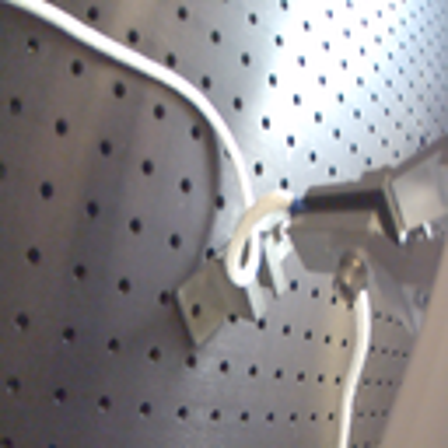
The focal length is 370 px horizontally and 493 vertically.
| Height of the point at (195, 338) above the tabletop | 0.0 cm |
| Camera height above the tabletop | 18.4 cm |
